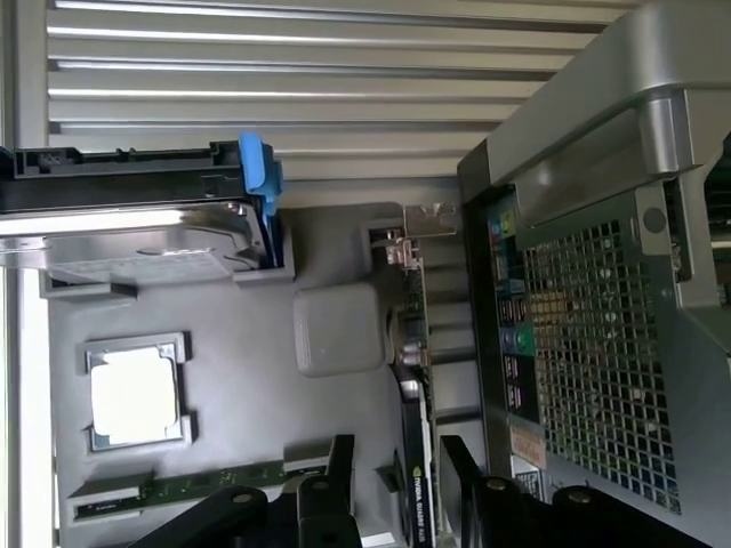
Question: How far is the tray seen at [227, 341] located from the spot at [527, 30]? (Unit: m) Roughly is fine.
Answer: 0.31

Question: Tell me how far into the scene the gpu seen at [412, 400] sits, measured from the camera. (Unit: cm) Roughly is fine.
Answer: 21

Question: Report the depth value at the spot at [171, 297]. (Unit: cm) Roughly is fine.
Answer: 27

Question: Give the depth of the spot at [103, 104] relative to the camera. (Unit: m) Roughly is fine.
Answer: 0.28

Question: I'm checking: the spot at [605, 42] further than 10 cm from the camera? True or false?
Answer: true

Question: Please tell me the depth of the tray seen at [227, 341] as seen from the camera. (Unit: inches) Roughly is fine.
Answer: 11

